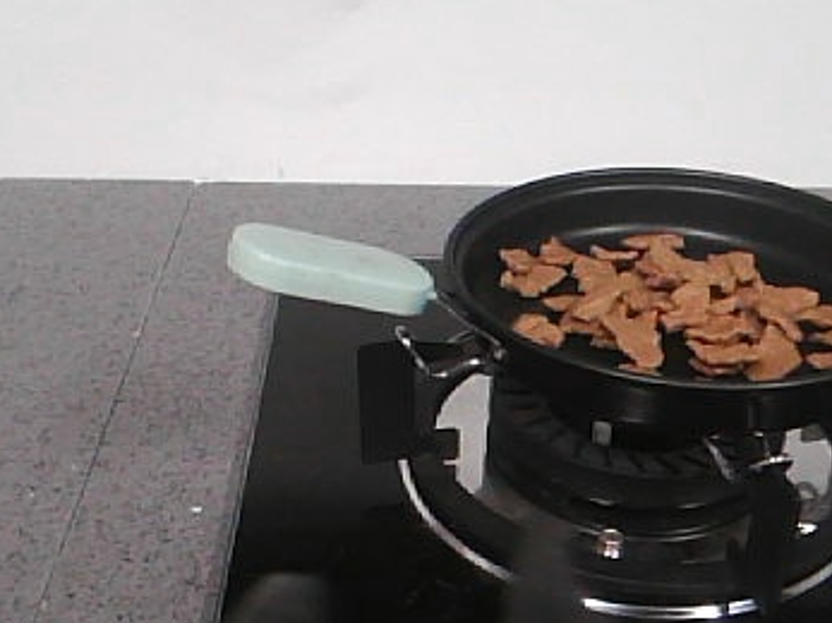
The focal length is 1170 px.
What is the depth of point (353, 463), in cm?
45.0
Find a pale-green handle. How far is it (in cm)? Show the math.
Pixel: (300, 264)
Edges: (228, 249), (432, 290)
Size in the image = √((432 - 228)² + (290 - 249)²) = 208 px
Physical size ≈ 6.3 cm
Distance from the camera = focal length × physical size / size in the image = 1170 × 6.3 / 208 = 35.4 cm
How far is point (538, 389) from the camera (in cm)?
36.4
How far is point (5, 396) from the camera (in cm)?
48.9
